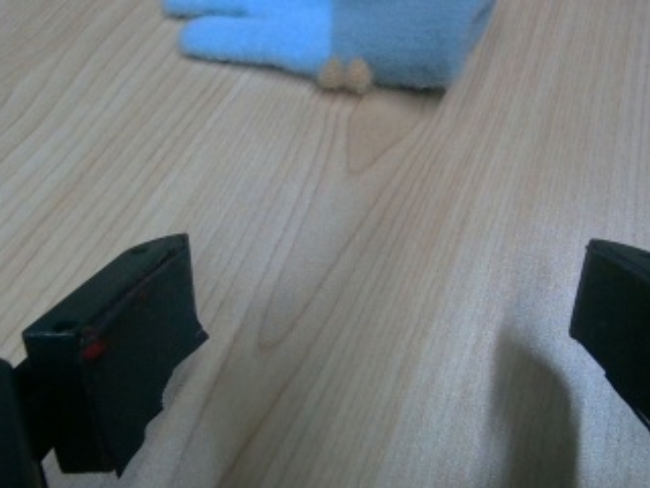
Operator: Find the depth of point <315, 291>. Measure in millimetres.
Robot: 115
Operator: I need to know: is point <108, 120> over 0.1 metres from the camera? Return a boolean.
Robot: True
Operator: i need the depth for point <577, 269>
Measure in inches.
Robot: 4.5
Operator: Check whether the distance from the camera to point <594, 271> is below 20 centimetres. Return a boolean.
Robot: True
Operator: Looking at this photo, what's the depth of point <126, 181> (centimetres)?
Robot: 13.8
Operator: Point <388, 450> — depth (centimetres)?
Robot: 9.5
